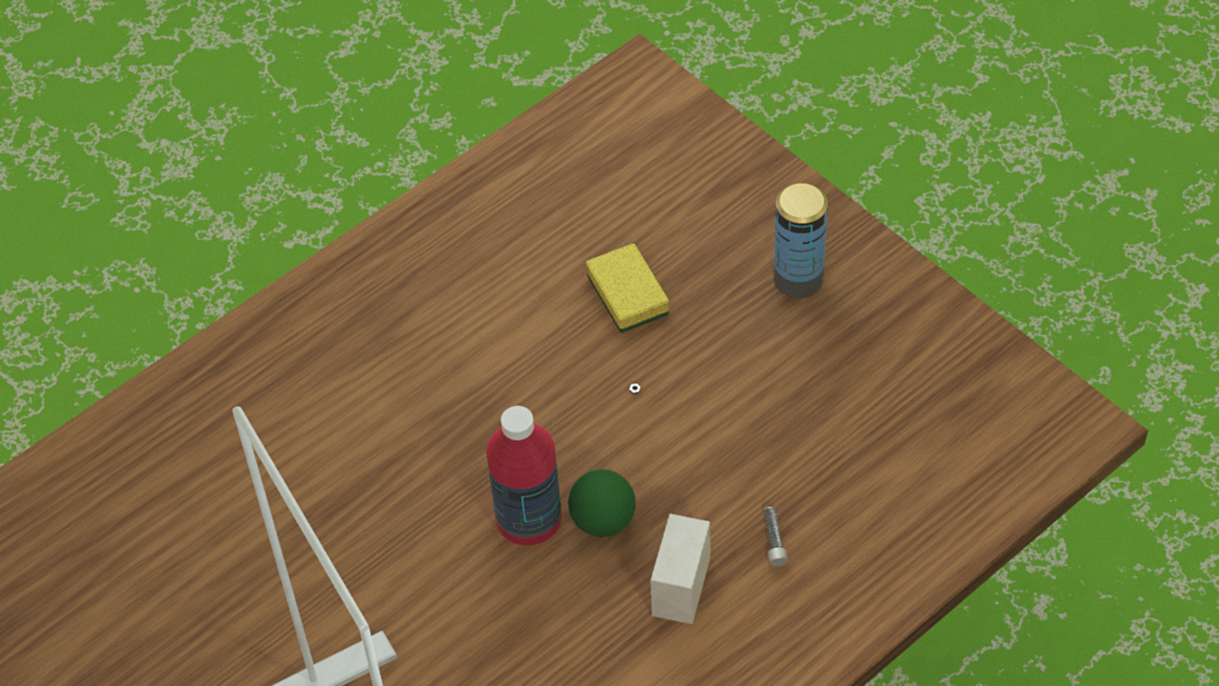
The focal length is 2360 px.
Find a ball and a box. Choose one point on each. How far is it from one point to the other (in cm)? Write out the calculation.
Ball: at (602, 503), depth ≈ 229.2 cm
Box: at (680, 569), depth ≈ 223.6 cm
Gap across the image ≈ 9.4 cm
Depth gap = 229.2 − 223.6 = 5.6 cm
Straight-line distance = √(gap across the image² + depth gap²) = √(9.4² + 5.6²) = 10.9 cm
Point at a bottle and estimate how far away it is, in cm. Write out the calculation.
Position in the image: (524, 479)
Edges: (490, 479), (557, 471)
Span in the image = √((557 − 490)² + (479 − 471)²) = 67 px
True span ≈ 6.5 cm
Depth = focal length × true span ÷ span in the image = 2360 × 6.5 ÷ 67 = 229.0 cm
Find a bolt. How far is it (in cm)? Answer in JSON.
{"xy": [774, 539], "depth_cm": 231.6}
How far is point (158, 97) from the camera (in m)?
3.705
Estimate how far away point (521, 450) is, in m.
2.231
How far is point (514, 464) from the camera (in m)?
2.237
